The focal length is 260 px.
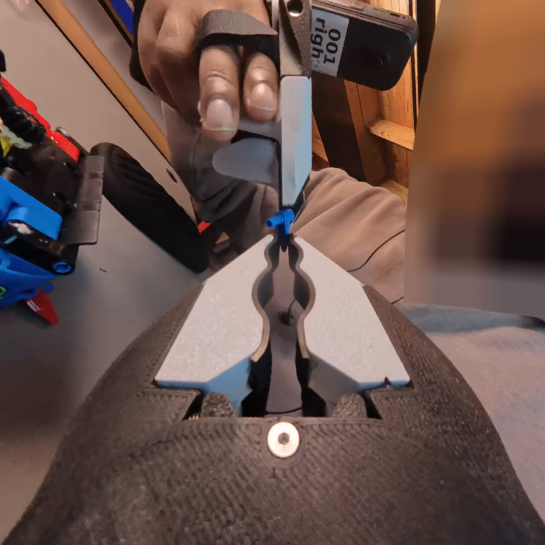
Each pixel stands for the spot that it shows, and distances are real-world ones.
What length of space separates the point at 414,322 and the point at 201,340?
232 mm

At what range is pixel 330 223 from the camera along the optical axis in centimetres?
33.9

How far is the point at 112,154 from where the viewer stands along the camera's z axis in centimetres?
28.5

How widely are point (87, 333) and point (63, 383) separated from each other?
0.108ft

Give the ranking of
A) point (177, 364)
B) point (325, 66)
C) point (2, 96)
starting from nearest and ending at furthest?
point (177, 364) → point (2, 96) → point (325, 66)

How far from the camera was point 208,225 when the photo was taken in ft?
1.45

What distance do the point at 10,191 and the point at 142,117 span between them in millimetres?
578

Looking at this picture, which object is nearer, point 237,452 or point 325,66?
point 237,452

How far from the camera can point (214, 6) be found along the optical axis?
5.83 inches

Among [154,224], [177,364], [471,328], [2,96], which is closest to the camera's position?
[177,364]

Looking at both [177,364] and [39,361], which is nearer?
[177,364]

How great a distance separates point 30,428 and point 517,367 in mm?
304

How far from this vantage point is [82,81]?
39.5 cm

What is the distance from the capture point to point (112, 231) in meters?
0.23

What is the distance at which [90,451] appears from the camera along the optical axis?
0.06m

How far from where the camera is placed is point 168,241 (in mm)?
311

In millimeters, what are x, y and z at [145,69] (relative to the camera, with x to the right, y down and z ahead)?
(-79, -127, 162)

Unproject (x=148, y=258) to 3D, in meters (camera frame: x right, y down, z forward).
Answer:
(-0.122, -0.014, 0.266)

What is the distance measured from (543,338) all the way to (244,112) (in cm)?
29.7

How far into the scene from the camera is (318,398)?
21.1 centimetres

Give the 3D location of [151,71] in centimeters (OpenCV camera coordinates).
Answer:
(-7.4, -12.4, 16.0)

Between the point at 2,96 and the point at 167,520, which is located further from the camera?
the point at 2,96

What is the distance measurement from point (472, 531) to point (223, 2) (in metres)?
0.24
